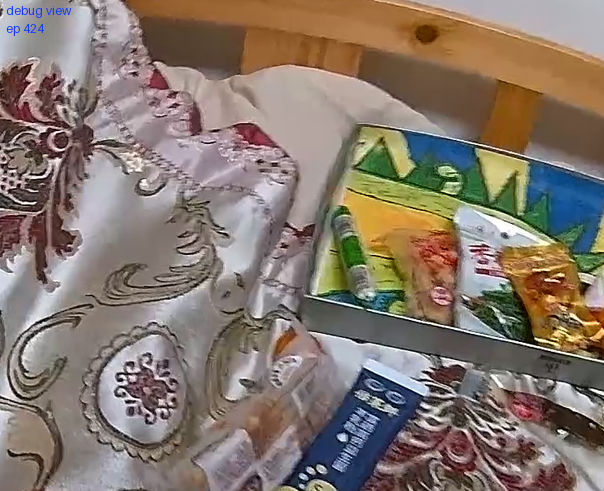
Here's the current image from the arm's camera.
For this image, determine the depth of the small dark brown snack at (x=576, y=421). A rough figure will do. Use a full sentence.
The z-distance from the camera to the small dark brown snack at (x=576, y=421) is 364 mm.
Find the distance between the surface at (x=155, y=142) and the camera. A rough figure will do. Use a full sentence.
In this image, the depth of the surface at (x=155, y=142) is roughly 472 mm.
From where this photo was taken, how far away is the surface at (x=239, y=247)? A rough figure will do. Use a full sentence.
Judging by eye, the surface at (x=239, y=247) is 406 mm from the camera.
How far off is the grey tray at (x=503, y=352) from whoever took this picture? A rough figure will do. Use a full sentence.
From the lens, the grey tray at (x=503, y=352) is about 395 mm away.
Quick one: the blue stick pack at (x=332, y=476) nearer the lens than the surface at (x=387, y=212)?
yes
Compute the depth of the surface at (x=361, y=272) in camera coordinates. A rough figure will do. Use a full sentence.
From the lens, the surface at (x=361, y=272) is about 418 mm away.
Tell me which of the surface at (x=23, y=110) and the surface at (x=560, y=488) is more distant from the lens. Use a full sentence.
Out of the surface at (x=23, y=110) and the surface at (x=560, y=488), the one further from the camera is the surface at (x=23, y=110).
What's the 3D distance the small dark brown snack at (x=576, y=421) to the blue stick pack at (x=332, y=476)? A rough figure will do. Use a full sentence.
The Euclidean distance from the small dark brown snack at (x=576, y=421) to the blue stick pack at (x=332, y=476) measures 182 mm.
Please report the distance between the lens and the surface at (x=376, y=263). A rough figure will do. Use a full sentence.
From the lens, the surface at (x=376, y=263) is about 484 mm away.
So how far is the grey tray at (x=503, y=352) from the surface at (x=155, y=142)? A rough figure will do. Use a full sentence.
The estimated distance from the surface at (x=155, y=142) to the grey tray at (x=503, y=352) is 308 mm.
